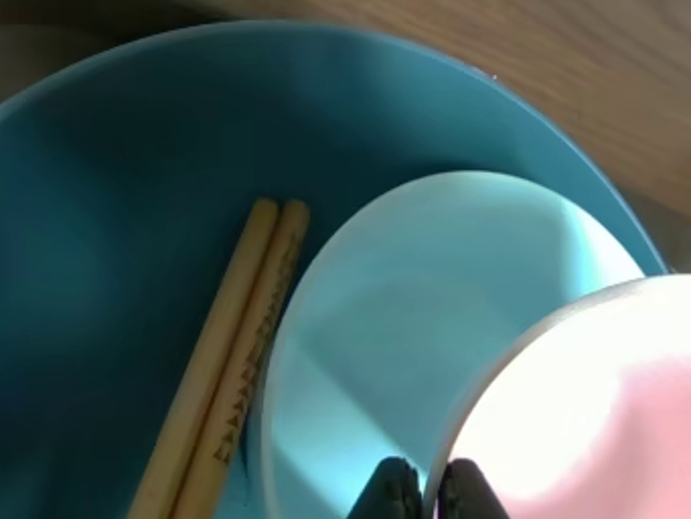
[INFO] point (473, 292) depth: 6.8 inches
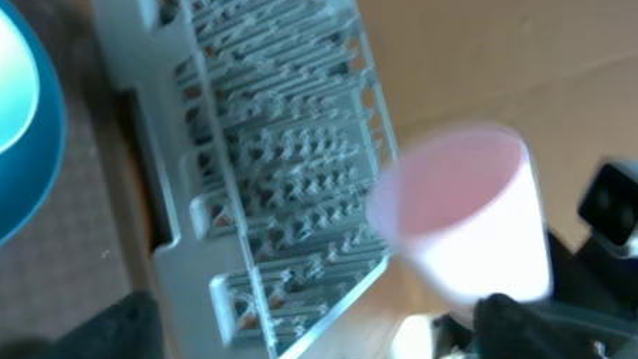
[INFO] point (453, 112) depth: 35.7 inches
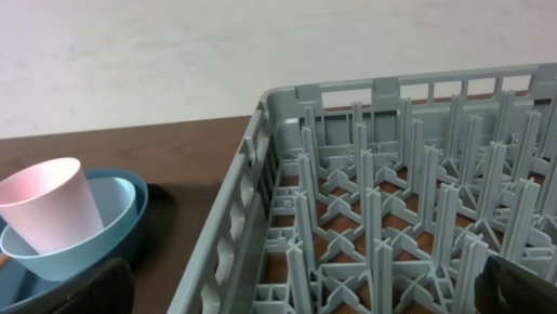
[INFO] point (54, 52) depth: 24.2 inches
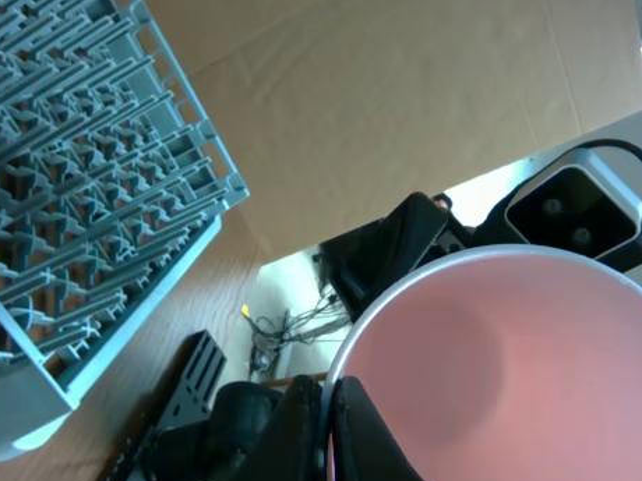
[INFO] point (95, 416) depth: 17.6 inches
